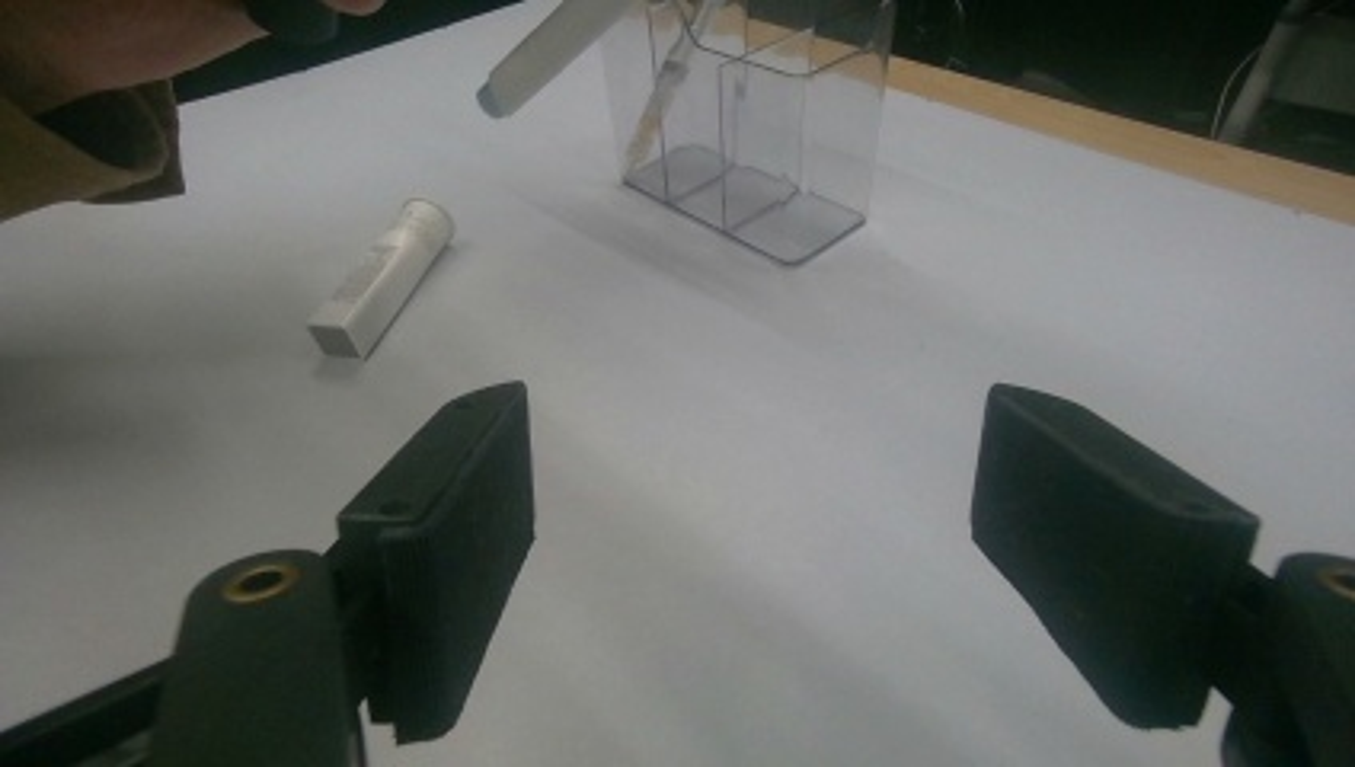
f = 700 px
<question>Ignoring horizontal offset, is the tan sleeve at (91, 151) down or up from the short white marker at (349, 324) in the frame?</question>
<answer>up</answer>
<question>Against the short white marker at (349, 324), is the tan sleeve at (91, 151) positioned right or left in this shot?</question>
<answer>left</answer>
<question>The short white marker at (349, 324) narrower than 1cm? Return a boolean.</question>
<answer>false</answer>
